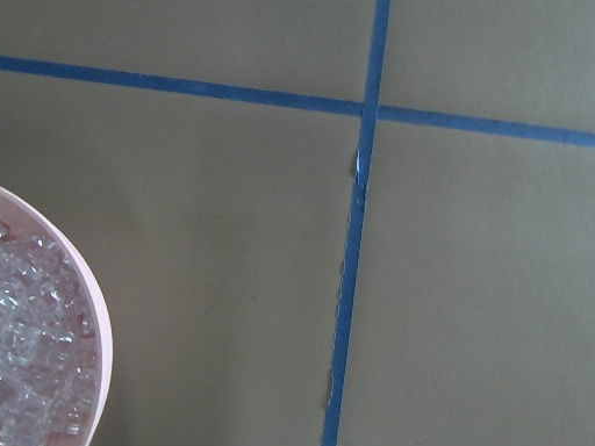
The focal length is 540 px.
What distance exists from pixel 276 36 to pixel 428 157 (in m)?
0.137

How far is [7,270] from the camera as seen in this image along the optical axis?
1.058ft

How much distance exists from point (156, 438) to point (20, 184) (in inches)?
7.77

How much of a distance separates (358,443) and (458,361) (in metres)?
0.088

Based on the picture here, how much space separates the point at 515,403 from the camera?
0.365 m

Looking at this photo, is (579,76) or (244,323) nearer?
(244,323)

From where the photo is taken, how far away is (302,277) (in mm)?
369

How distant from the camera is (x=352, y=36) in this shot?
0.386 metres

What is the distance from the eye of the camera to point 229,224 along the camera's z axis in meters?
0.371

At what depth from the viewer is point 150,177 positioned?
14.65 inches

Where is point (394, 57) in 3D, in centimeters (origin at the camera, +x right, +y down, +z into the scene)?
(6.9, -11.7, 38.5)

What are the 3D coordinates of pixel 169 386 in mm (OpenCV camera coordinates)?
(-87, 110, 359)

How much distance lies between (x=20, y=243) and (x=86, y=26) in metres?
0.163

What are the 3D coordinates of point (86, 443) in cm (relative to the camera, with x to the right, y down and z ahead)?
(-10.5, 11.0, 26.4)

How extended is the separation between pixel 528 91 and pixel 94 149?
1.009 feet

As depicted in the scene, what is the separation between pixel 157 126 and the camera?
1.233ft

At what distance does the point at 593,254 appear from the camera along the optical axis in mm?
377

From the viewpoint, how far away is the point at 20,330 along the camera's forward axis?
0.318 meters

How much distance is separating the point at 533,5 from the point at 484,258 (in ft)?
0.611
